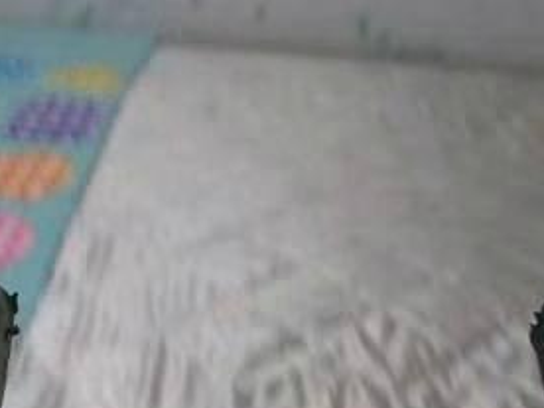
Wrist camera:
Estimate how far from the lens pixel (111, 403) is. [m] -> 0.643
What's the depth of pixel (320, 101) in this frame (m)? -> 1.303
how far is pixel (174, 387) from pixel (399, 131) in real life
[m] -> 0.666
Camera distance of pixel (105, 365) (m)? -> 0.683
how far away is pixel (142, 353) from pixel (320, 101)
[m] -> 0.695
